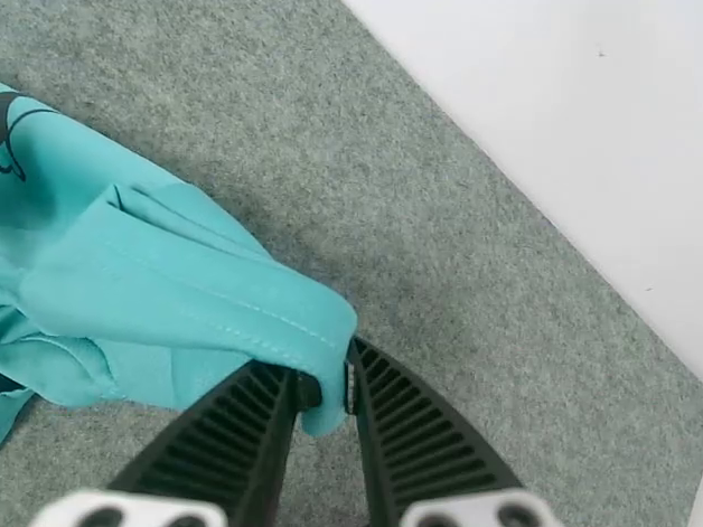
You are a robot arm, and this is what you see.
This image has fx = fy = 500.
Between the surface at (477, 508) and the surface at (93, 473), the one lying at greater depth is the surface at (93, 473).
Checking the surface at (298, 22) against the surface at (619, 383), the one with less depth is the surface at (298, 22).
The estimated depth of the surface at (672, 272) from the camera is 44.0 cm.
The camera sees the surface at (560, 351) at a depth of 44.7 cm.
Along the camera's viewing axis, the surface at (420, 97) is 41.9 cm out.
